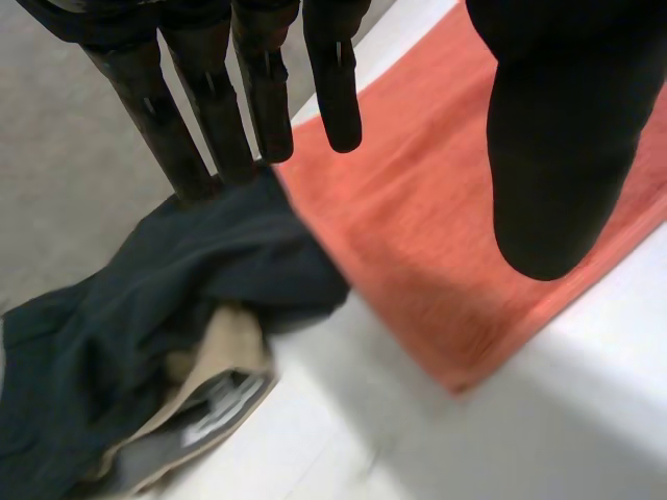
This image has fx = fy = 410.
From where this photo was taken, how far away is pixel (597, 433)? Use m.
around 0.147 m
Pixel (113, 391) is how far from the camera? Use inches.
around 11.7 in
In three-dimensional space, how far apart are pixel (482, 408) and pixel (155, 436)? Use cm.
around 22.9 cm
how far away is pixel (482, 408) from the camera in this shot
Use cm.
around 17.7 cm
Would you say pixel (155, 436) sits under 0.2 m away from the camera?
no
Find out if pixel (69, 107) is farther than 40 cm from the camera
yes
